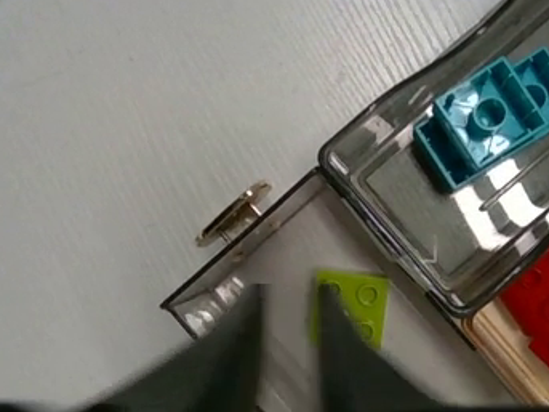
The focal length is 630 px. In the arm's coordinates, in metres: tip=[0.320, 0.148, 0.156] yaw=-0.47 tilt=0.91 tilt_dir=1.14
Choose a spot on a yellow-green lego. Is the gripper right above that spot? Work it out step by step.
Yellow-green lego: pixel (360, 292)
Spot straight below the gripper: (320, 270)
Gap right in the image: about 0.019 m
Gap up in the image: about -0.008 m
Image right, in the arm's axes = (cos(yaw), sin(yaw)) = (cos(-0.47), sin(-0.47)) = (0.892, -0.453)
Image up, in the arm's axes = (-sin(yaw), cos(yaw)) = (0.453, 0.892)
Move = gap right * image right + gap up * image up = 0.019 * (0.892, -0.453) + (-0.008) * (0.453, 0.892) = (0.013, -0.016) m
Goal = tip + move = (0.320, 0.148) + (0.013, -0.016) = (0.333, 0.132) m
Length of the move = sqrt(0.013^2 + (-0.016)^2) = 0.021 m
Lined up (within 0.02 m)? 0.021 >= 0.02, so no
